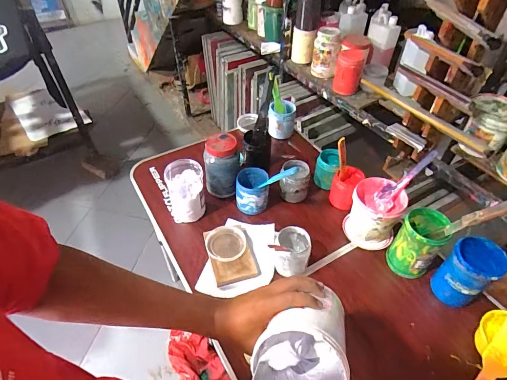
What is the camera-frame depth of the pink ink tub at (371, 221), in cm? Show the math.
Edges: (389, 179), (359, 247)
Real span parallel to the image plane: about 19.3 cm
Span in pixels = sqrt((389 - 359)^2 + (247 - 179)^2) = 74 px
Focal length: about 330 px
Depth = focal length * real span / span in pixels = 330 * 19.3 / 74 = 86.1 cm
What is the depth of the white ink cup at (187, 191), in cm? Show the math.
Edges: (180, 159), (193, 222)
Real span parallel to the image plane: about 17.2 cm
Span in pixels = sqrt((193 - 180)^2 + (222 - 159)^2) = 64 px
Depth = focal length * real span / span in pixels = 330 * 17.2 / 64 = 88.7 cm
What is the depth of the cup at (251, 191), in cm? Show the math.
Edges: (252, 167), (252, 215)
Real span parallel to the image plane: about 13.5 cm
Span in pixels = 215 - 167 = 48 px
Depth = focal length * real span / span in pixels = 330 * 13.5 / 48 = 92.8 cm
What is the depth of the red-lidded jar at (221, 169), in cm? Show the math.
Edges: (221, 133), (221, 198)
Real span parallel to the image plane: about 18.4 cm
Span in pixels = 198 - 133 = 65 px
Depth = focal length * real span / span in pixels = 330 * 18.4 / 65 = 93.4 cm
